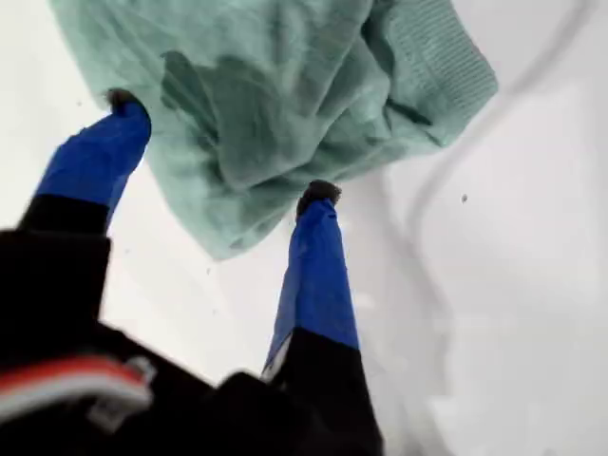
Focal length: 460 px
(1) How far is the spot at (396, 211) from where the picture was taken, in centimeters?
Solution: ~21.6cm
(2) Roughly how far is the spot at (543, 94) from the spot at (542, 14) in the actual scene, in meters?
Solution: ~0.028m
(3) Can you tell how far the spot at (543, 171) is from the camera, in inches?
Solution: ~7.4in
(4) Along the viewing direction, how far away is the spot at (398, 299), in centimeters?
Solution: ~23.9cm
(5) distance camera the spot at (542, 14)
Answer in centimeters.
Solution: ~16.3cm
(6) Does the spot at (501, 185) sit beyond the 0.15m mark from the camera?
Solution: yes
